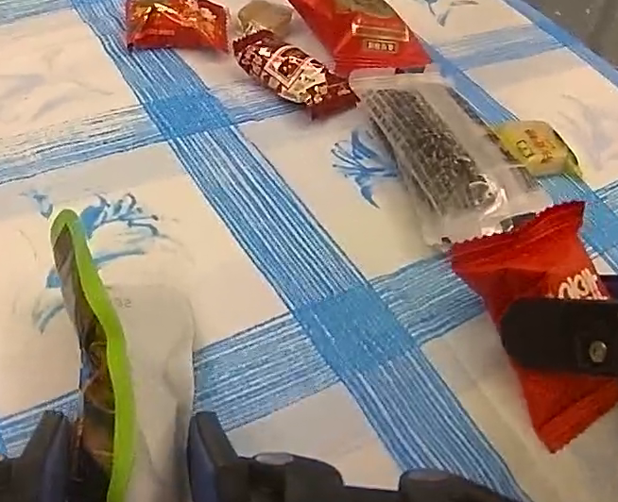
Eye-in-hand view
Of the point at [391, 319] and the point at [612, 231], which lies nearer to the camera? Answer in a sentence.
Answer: The point at [391, 319] is closer.
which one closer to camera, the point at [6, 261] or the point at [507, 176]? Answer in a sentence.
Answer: It looks like the point at [6, 261] is nearer.
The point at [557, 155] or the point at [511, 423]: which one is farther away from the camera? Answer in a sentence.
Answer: The point at [557, 155] is further.
